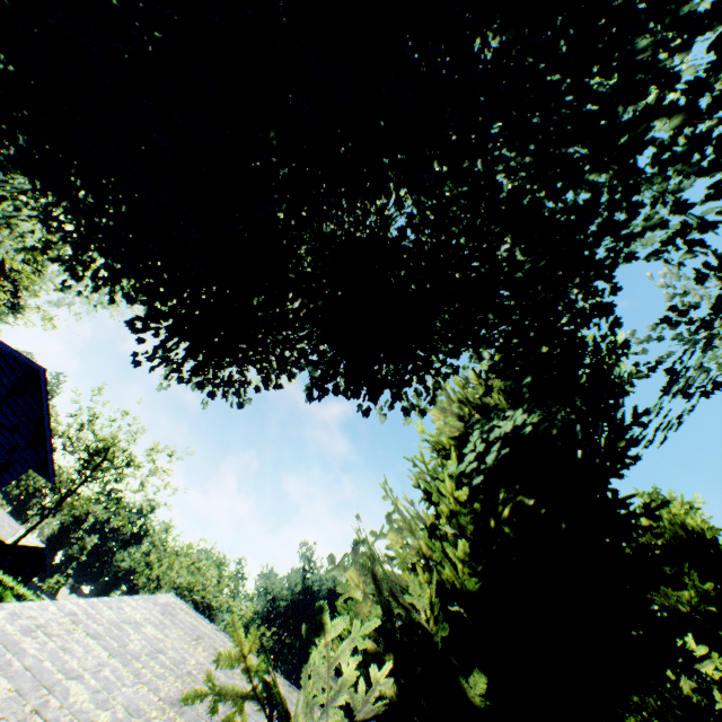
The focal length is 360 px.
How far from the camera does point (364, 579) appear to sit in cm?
763

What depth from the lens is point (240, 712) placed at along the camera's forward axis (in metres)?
5.45

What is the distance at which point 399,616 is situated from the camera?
8.30 metres

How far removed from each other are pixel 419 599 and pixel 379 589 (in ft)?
3.10

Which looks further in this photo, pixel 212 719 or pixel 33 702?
pixel 212 719

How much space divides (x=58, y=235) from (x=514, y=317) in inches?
597

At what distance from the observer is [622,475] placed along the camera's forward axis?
988 cm

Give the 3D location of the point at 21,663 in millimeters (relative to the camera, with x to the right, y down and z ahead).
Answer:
(-4123, 3684, 4391)

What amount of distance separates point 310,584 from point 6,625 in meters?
69.3

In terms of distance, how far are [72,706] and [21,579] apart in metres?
74.2

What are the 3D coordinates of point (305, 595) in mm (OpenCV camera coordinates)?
(-10026, 42027, 64812)

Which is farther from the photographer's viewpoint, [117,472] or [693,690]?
[117,472]

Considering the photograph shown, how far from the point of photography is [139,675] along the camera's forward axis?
217 inches

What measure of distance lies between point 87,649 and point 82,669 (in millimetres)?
546

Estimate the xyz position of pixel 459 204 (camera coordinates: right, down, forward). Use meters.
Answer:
(1.75, -2.76, 6.38)

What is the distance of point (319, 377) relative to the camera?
8344mm

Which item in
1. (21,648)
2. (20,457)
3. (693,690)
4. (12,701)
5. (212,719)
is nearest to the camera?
(12,701)

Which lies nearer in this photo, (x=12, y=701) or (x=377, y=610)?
(x=12, y=701)

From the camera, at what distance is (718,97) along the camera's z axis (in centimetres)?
611

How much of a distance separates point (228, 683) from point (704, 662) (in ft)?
59.8

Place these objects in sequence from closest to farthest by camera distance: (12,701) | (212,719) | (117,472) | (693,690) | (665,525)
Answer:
(12,701)
(212,719)
(693,690)
(665,525)
(117,472)

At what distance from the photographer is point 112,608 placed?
6922mm

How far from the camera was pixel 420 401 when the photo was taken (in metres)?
8.32
